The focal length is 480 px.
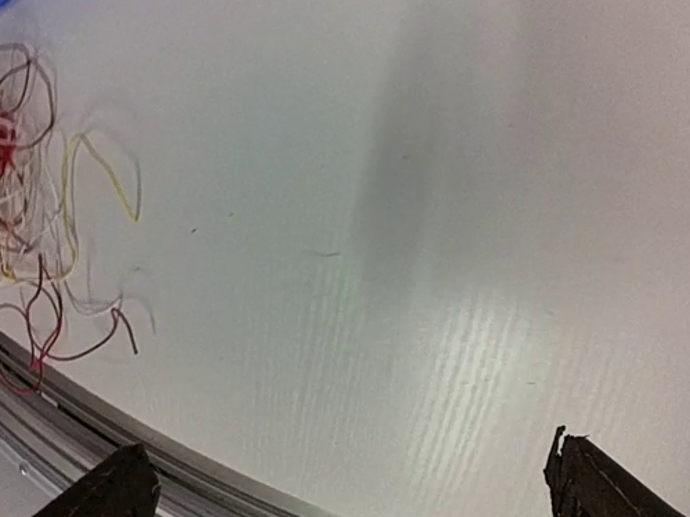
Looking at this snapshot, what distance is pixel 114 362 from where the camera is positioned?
0.304 m

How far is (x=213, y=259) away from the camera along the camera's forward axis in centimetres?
25.1

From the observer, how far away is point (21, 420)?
0.371 m

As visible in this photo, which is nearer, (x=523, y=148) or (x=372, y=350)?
(x=523, y=148)

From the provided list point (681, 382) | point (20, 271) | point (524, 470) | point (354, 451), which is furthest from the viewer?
point (20, 271)

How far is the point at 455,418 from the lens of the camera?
0.215 m

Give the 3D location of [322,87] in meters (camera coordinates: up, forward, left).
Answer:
(0.079, 0.210, 0.010)

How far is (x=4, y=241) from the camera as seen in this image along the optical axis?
34.2 cm

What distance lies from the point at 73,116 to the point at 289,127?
0.571 ft

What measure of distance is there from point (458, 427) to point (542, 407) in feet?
0.137

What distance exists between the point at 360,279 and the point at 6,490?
21.52 inches

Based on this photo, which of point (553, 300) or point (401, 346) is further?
point (401, 346)

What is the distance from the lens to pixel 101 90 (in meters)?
0.266

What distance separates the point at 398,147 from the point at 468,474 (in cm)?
16.3

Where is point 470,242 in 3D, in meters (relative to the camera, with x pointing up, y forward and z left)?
(0.007, 0.198, -0.054)

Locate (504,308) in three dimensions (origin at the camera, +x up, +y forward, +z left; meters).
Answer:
(-0.022, 0.197, -0.069)

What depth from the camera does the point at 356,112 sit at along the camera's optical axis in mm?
207

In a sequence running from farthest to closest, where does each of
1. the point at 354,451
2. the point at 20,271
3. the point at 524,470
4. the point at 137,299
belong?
1. the point at 20,271
2. the point at 137,299
3. the point at 354,451
4. the point at 524,470

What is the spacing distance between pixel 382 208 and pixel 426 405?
9.7 cm

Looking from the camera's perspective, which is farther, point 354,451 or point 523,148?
point 354,451

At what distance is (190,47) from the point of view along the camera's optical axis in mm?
235

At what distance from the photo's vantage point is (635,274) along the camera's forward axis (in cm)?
17.3

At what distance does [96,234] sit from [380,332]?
20.0 cm
